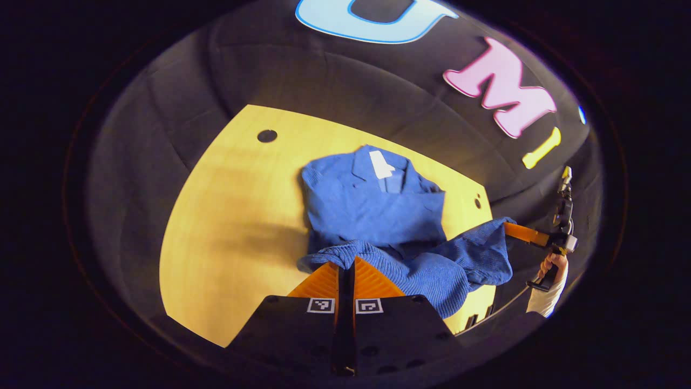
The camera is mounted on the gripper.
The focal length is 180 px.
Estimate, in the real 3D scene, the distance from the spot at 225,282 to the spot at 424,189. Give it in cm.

58.2 cm

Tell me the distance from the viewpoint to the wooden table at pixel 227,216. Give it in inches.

11.8 in

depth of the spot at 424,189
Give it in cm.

49.7 cm

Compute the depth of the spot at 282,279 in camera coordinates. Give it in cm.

28.1 cm

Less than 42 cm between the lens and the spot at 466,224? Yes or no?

no

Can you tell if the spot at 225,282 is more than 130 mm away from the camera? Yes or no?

yes

